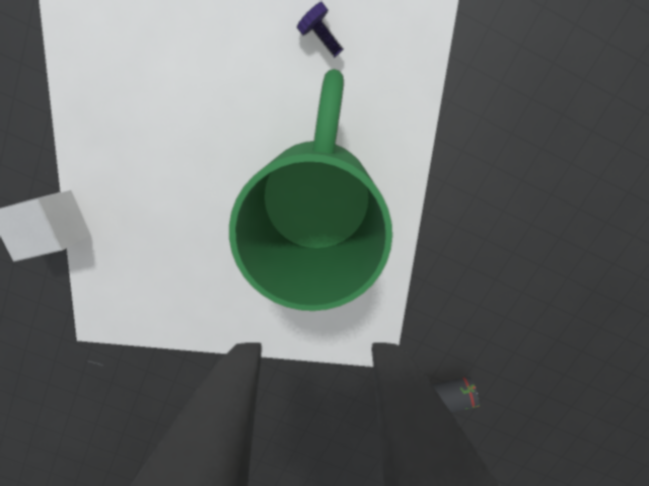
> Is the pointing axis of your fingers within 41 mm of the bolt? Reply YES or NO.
NO.
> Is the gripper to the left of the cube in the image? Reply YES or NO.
NO.
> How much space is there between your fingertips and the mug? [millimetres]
138 mm.
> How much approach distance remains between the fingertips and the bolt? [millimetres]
163 mm.
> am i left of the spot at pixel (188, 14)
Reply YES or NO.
NO.
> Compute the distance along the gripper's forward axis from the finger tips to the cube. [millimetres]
109 mm.
